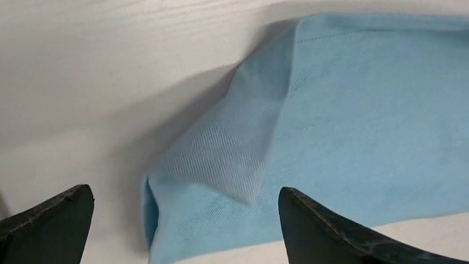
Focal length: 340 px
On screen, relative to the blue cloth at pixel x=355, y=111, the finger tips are lower.
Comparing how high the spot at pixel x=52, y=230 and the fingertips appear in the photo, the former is lower.
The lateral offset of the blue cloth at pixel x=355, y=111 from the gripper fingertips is 13.8 centimetres right.
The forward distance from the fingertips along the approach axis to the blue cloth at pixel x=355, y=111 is 13.1 centimetres.
